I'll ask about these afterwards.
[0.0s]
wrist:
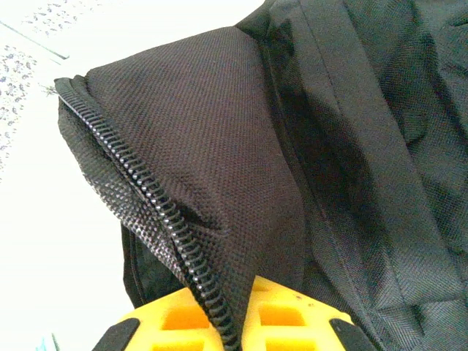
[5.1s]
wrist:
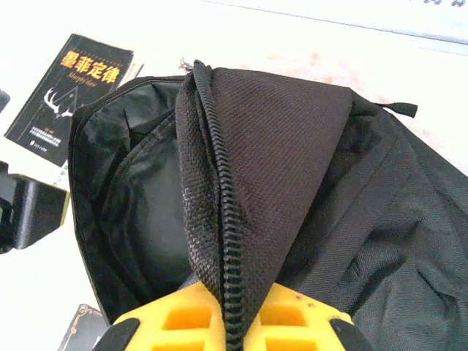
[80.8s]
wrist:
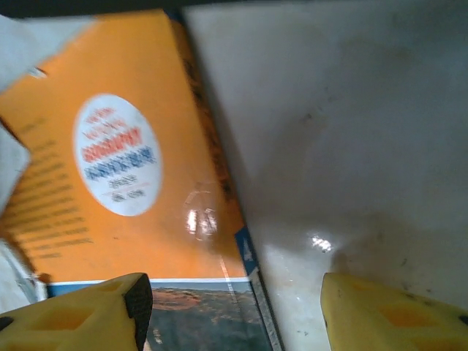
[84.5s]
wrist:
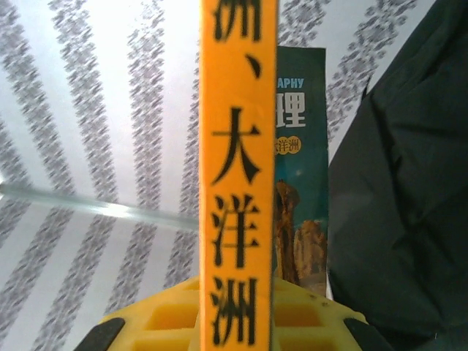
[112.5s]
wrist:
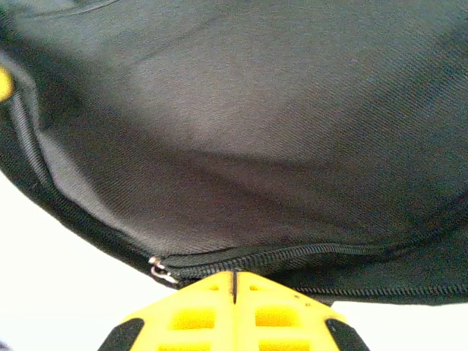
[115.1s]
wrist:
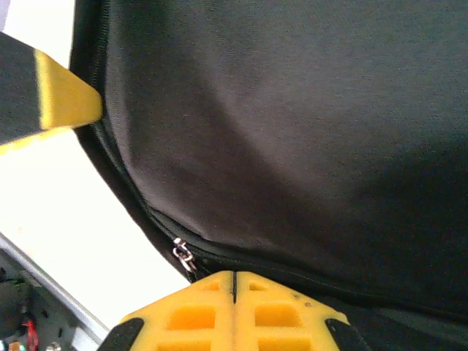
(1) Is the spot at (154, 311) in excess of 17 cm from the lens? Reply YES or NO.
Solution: NO
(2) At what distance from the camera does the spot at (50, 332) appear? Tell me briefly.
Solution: Close to 31.7 cm.
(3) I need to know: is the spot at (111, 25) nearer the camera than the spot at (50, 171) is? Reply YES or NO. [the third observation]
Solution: YES
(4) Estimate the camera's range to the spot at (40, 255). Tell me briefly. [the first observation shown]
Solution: Roughly 55.5 cm.
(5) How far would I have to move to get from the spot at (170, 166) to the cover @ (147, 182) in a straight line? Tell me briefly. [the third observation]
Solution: Roughly 1.4 cm in a straight line.
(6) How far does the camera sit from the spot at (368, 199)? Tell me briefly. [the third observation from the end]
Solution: Somewhere near 37.3 cm.
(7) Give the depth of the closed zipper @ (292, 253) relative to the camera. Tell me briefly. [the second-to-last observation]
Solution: About 13.2 cm from the camera.
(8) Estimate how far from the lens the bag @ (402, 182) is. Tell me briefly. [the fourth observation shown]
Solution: About 31.4 cm.
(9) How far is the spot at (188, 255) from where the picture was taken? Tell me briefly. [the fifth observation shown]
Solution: About 14.3 cm from the camera.
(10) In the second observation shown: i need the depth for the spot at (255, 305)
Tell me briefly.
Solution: Looks like 6.9 cm.
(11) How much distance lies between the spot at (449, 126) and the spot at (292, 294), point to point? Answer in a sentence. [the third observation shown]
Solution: It's about 7.2 cm.
